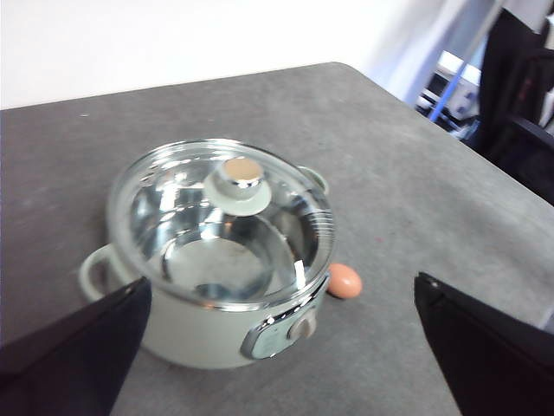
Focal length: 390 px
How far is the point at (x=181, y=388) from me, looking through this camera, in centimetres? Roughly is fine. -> 42 centimetres
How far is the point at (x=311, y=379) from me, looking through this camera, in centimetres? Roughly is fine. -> 46 centimetres
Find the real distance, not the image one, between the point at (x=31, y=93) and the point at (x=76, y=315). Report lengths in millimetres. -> 715 millimetres
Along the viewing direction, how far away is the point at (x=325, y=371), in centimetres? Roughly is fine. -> 47 centimetres
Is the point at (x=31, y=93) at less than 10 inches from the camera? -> no
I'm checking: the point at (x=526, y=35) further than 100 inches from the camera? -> no
